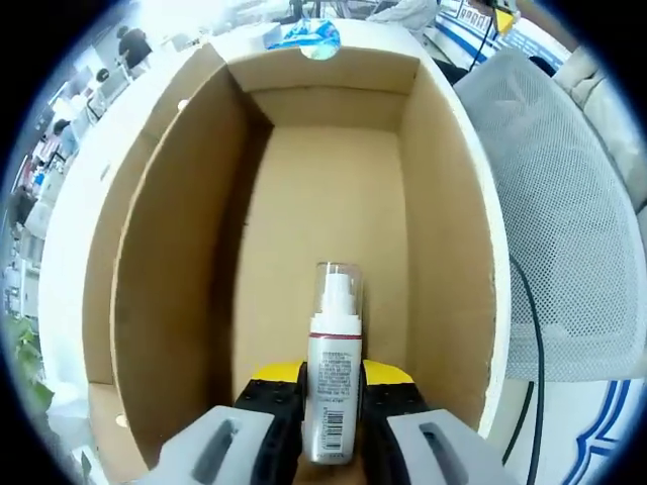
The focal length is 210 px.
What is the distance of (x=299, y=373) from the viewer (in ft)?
0.300

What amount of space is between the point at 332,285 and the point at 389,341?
0.064 meters

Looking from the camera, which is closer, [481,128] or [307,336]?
[307,336]

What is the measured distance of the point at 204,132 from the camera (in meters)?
0.107

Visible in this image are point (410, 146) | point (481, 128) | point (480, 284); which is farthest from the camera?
point (481, 128)

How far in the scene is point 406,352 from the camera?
13.6 cm

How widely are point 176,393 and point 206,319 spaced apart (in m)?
0.062

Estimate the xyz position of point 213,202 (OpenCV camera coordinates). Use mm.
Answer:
(-89, -45, 137)

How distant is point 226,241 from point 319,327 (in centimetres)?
10.3

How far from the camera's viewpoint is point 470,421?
0.053 m

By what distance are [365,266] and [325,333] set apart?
0.065m

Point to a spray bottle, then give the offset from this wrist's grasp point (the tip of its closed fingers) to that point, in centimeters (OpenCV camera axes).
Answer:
(334, 374), offset (0.3, 0.3, -3.1)

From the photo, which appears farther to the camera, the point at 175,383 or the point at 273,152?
the point at 273,152

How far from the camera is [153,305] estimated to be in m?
0.081

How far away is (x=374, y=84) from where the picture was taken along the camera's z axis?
0.125m

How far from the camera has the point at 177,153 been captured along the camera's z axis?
88 millimetres

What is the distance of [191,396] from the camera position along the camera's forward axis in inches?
3.94

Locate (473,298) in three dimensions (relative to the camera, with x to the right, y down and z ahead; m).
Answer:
(0.056, 0.014, 0.071)
